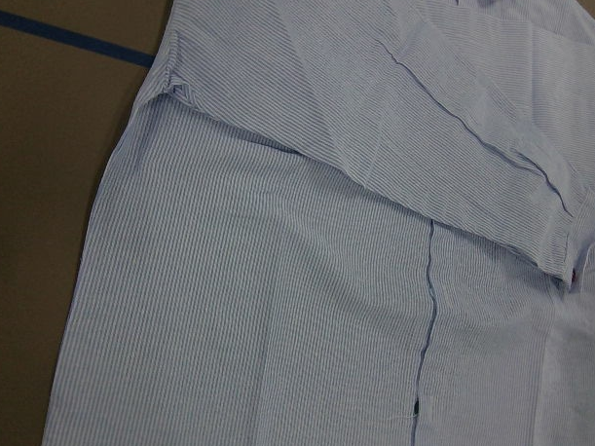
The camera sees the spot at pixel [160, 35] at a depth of 322mm.
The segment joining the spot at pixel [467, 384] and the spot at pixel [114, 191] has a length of 314mm.
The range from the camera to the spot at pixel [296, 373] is 321mm.
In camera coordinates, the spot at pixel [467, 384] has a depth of 376mm.
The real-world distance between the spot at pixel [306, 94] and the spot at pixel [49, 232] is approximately 206mm.
